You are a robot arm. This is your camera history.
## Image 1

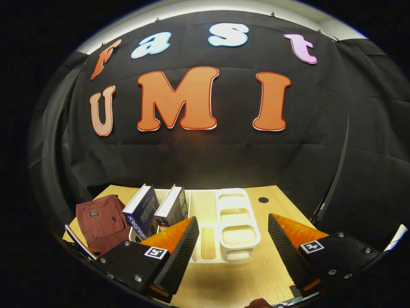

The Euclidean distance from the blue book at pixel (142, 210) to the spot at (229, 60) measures 71 centimeters.
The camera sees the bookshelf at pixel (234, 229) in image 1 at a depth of 30 centimeters.
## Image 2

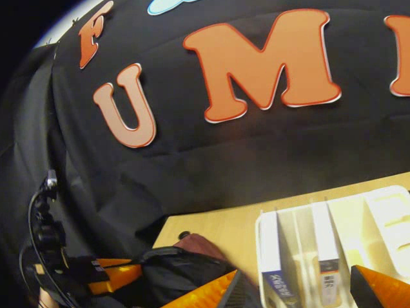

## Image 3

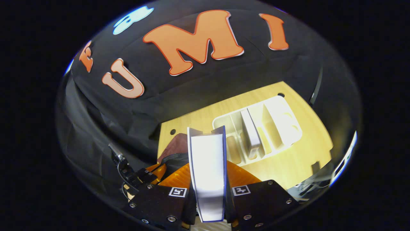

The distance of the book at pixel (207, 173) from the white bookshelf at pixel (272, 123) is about 41 centimeters.
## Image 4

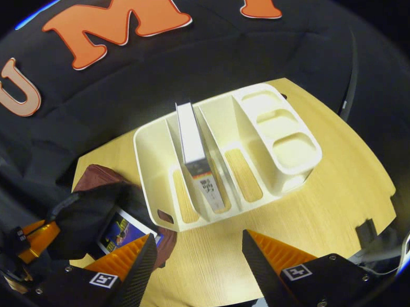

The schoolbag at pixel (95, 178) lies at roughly 45 centimeters from the camera.
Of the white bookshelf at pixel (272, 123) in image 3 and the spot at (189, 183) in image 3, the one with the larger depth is the white bookshelf at pixel (272, 123) in image 3.
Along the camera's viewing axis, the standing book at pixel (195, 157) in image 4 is 21 centimeters out.
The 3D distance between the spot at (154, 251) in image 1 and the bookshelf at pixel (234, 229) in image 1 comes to 30 centimeters.
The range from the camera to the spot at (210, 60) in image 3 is 42 centimeters.
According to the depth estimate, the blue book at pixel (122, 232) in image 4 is 34 centimeters from the camera.
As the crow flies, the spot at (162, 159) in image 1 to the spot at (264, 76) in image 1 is 67 centimeters.
